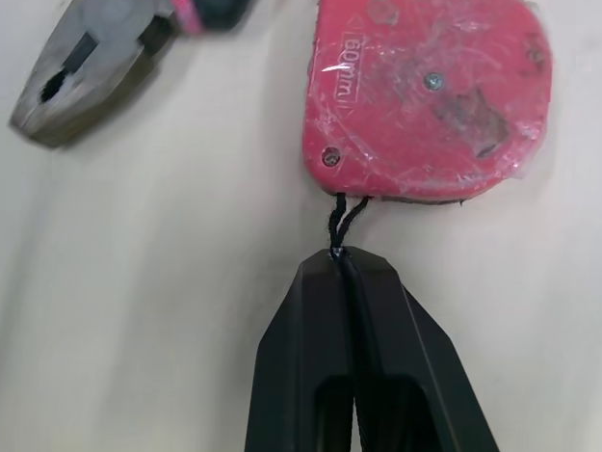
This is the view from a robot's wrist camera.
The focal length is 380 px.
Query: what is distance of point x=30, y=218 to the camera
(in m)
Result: about 0.108 metres
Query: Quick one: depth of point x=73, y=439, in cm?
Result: about 10.1 centimetres
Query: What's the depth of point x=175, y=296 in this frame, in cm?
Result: about 10.3 centimetres
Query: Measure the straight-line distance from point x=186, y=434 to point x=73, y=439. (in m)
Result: about 0.032 metres
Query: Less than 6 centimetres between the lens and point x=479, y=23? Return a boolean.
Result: false
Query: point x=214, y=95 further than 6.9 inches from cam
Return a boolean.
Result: false
